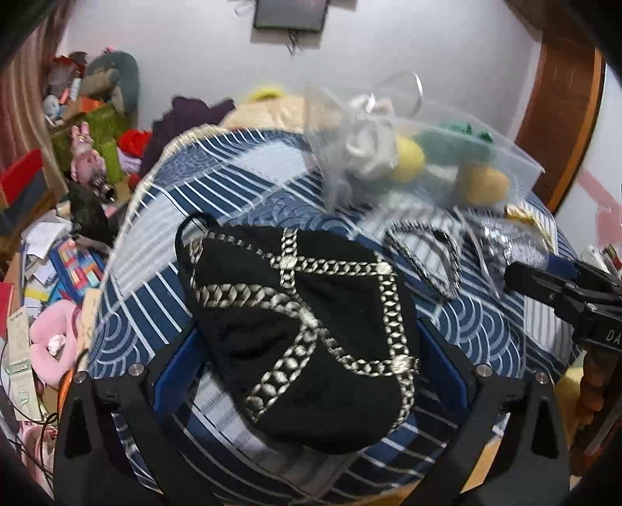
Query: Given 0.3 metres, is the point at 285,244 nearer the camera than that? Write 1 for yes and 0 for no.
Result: 1
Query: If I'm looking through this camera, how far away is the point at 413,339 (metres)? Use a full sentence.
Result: The estimated depth of the point at 413,339 from the camera is 0.09 metres.
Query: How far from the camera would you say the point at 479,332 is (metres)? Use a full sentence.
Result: The camera sees the point at 479,332 at a depth of 0.11 metres.
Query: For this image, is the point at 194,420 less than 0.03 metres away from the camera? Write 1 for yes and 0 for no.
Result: 0
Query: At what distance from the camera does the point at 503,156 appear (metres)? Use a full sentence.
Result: Measured from the camera, the point at 503,156 is 0.15 metres away.
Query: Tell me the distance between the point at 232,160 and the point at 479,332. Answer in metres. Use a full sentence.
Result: The point at 232,160 and the point at 479,332 sit about 0.25 metres from each other.
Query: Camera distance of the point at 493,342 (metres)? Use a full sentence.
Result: The camera is separated from the point at 493,342 by 0.10 metres.
